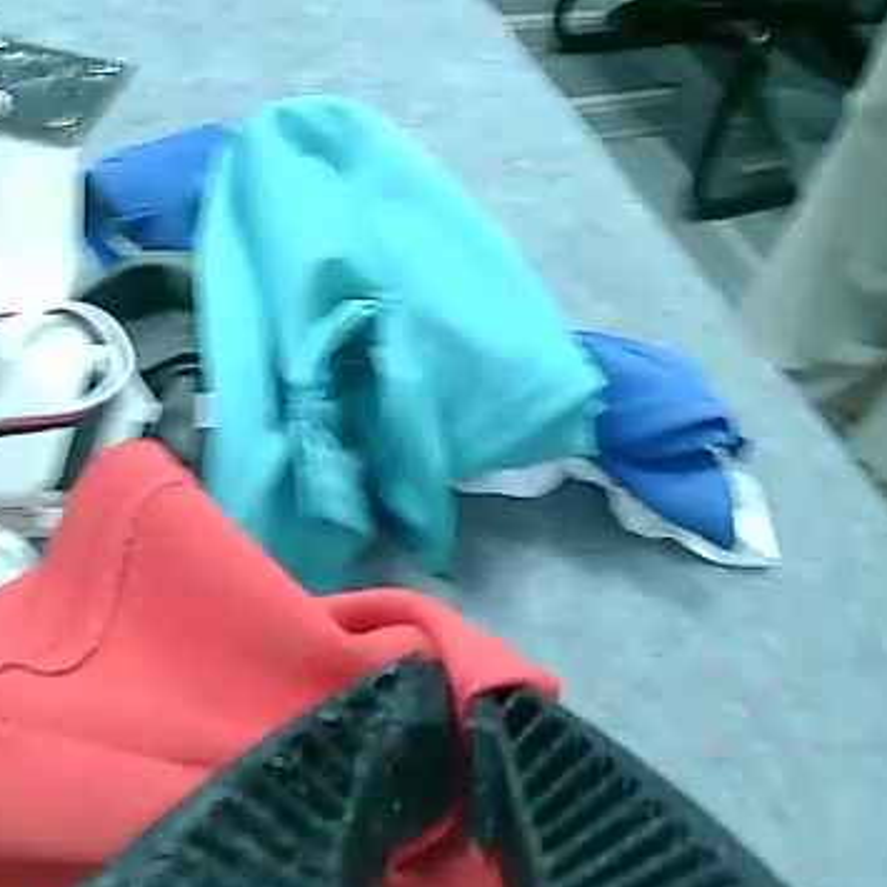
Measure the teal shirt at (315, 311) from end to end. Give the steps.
Actual size ≈ 15.9 cm
Edges: (210, 178), (453, 484)
Size in pixels = √((453 - 210)² + (484 - 178)²) = 391 px
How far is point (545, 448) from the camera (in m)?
0.46
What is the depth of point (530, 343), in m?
0.45
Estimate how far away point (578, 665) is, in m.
0.47
